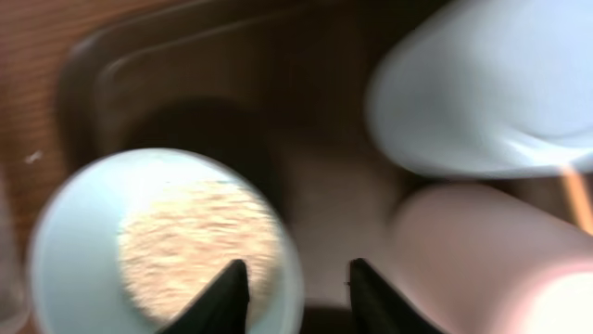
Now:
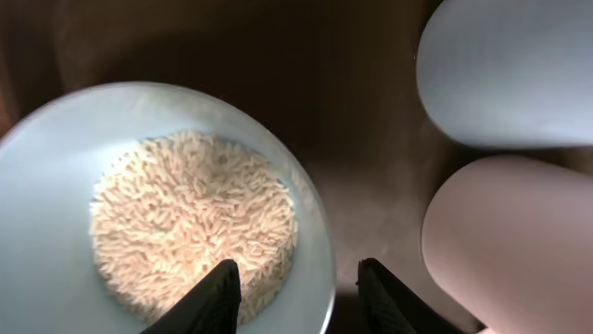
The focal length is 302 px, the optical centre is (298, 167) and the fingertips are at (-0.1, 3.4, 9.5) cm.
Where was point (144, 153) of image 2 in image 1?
[162, 194]
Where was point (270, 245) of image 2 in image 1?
[258, 265]
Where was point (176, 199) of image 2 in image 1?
[184, 229]
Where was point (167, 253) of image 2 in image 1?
[176, 273]
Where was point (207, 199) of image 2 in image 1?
[208, 229]
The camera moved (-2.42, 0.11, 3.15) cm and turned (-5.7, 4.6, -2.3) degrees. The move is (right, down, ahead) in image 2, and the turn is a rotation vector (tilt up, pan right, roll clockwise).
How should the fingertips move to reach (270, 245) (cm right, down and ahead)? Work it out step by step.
In image 1: (258, 265)
Lens distortion: small
Corrected for the turn = (258, 265) rotated by (5.7, -4.6, 2.3) degrees = (231, 232)
Parallax in x = 231 - 270 = -39 px
Pixels from centre = 231 - 298 = -67 px
Depth = (focal length × move right - pixels from centre × move ahead) / parallax = (302 × (-2.42) - (-67) × 3.15) / (-39) = (-730.84 - (-211.05)) / (-39) = -519.79 / (-39) = 13.3 cm
Right of the camera = (x - centre x) × depth / focal length = (270 - 298) × 13.3 / 302 = -1.2 cm
Down from the camera = (y - centre y) × depth / focal length = (245 - 167) × 13.3 / 302 = 3.4 cm
Offset = (right, down, depth) - fingertips = (-1.2, 3.4, 13.3) - (-0.1, 3.4, 9.5) = (-1.1, 0.0, 3.8) cm
Between the fingers? no
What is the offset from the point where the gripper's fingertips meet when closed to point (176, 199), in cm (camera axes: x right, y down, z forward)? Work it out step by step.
In image 1: (184, 229)
Lens distortion: small
Corrected for the turn = (184, 229) rotated by (5.7, -4.6, 2.3) degrees = (155, 195)
Parallax in x = 155 - 176 = -21 px
Pixels from centre = 155 - 298 = -143 px
Depth = (focal length × move right - pixels from centre × move ahead) / parallax = (302 × (-2.42) - (-143) × 3.15) / (-21) = (-730.84 - (-450.45)) / (-21) = -280.39 / (-21) = 13.4 cm
Right of the camera = (x - centre x) × depth / focal length = (176 - 298) × 13.4 / 302 = -5.4 cm
Down from the camera = (y - centre y) × depth / focal length = (199 - 167) × 13.4 / 302 = 1.4 cm
Offset = (right, down, depth) - fingertips = (-5.4, 1.4, 13.4) - (-0.1, 3.4, 9.5) = (-5.3, -2.0, 3.9) cm
Between the fingers? no
